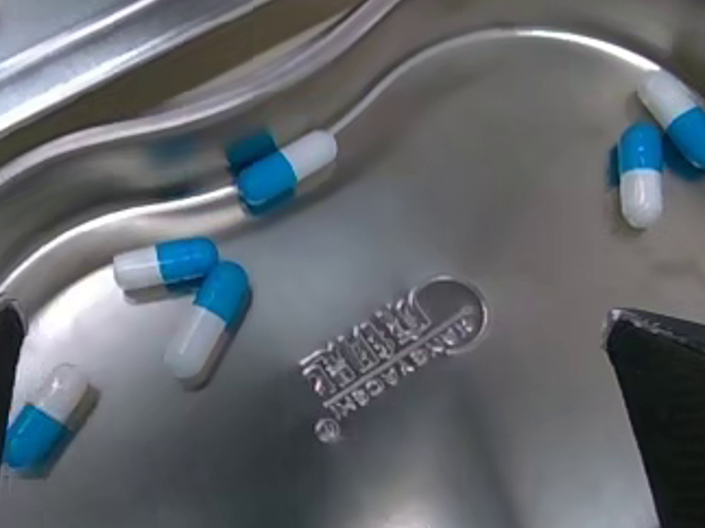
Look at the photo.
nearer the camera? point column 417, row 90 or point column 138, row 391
Point column 138, row 391.
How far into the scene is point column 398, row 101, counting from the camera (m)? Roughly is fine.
0.18 m.
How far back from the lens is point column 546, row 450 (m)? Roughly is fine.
0.15 m.
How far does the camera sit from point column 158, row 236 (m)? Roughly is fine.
0.16 m.
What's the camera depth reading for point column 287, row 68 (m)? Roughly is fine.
0.15 m.
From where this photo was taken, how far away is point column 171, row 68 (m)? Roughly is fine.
0.17 m.
